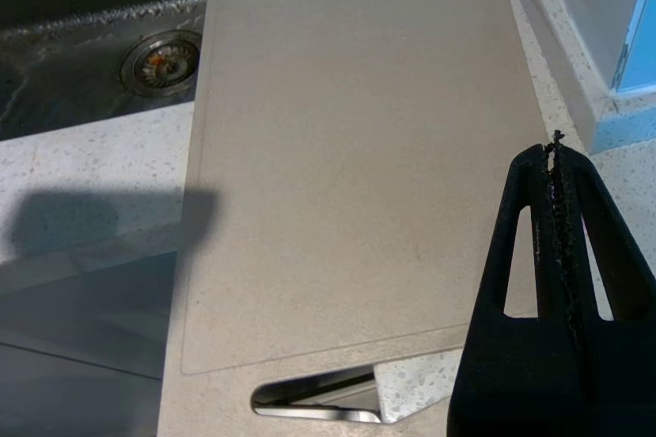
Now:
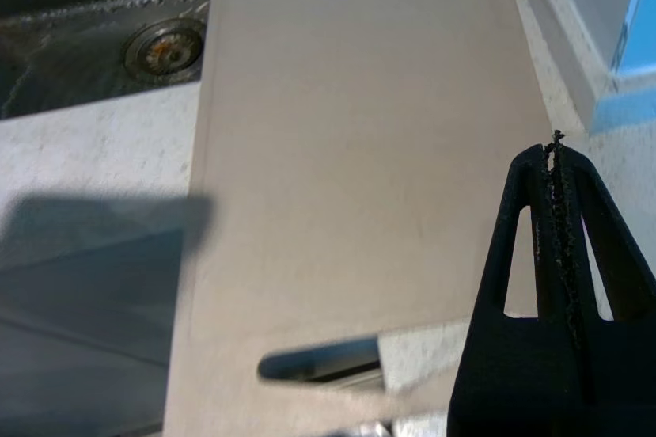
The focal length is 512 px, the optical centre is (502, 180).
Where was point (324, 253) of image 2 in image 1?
[319, 279]
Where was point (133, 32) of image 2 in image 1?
[130, 44]
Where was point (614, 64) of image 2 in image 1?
[614, 84]
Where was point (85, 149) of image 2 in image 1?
[76, 171]
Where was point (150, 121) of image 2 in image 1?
[143, 142]
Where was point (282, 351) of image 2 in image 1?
[277, 382]
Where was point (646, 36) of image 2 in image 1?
[647, 55]
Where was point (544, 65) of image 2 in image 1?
[543, 82]
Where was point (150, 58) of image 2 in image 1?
[147, 70]
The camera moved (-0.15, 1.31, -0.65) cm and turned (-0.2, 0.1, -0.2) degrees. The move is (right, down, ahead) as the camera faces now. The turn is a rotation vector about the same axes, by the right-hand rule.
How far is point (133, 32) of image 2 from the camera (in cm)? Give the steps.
Same point in image 1: (130, 44)
Lens distortion: small
Corrected for the turn = (130, 44) rotated by (0.2, -0.1, 0.2) degrees = (129, 41)
Parallax in y = 41 - 32 = 9 px, too small to triangulate
Depth ≈ 70.0 cm
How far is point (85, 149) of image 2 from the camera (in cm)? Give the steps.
Same point in image 1: (76, 171)
Lens distortion: small
Corrected for the turn = (76, 171) rotated by (0.2, -0.1, 0.2) degrees = (74, 168)
Parallax in y = 168 - 149 = 19 px
Pixels from centre = 168 - 180 = -12 px
Depth = (focal length * move down - pixels from centre * move ahead) / parallax = (512 * 1.31 - (-12) * (-0.65)) / 19 = (670.72 - 7.8) / 19 = 662.92 / 19 = 34.9 cm
